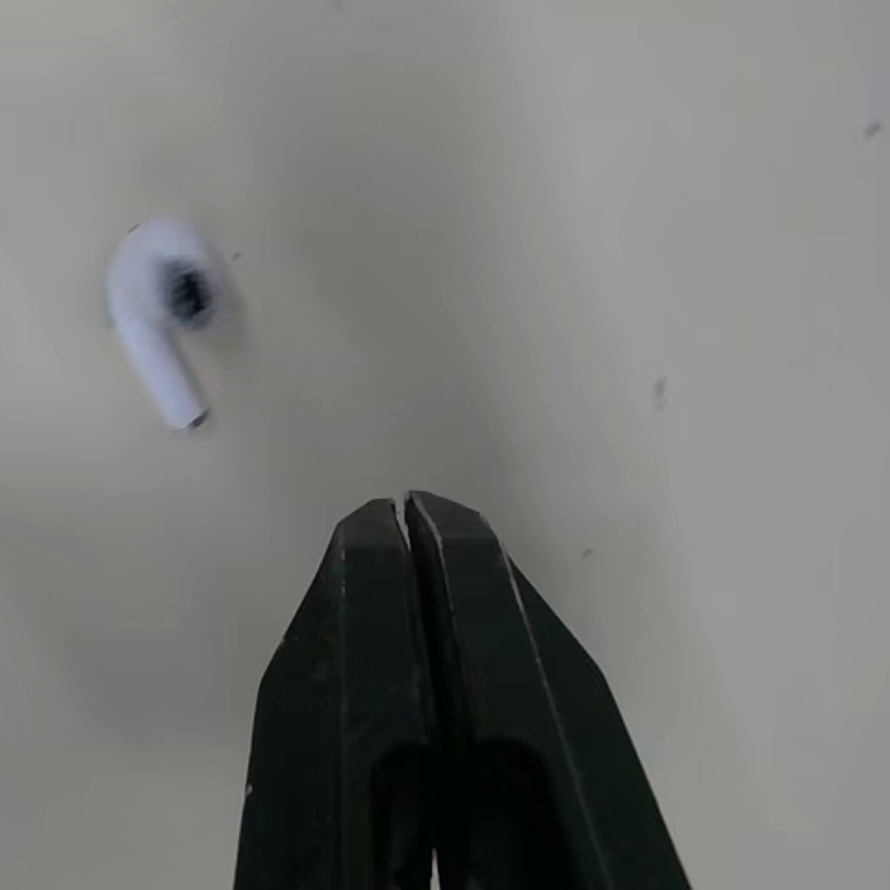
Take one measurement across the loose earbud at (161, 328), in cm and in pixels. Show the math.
Actual span ≈ 1.8 cm
Opposite edges: (124, 347), (228, 295)
Apparent span = sqrt((228 - 124)^2 + (347 - 295)^2) = 116 px
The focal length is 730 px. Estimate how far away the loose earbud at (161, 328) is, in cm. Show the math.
Distance from the camera = focal length * actual span / apparent span = 730 * 1.8 / 116 = 11.3 cm
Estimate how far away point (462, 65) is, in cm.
10.9
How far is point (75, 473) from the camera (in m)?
0.12
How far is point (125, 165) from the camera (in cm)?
10.4
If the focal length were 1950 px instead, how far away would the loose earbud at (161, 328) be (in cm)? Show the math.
Distance from the camera = focal length * actual span / apparent span = 1950 * 1.8 / 116 = 30.3 cm
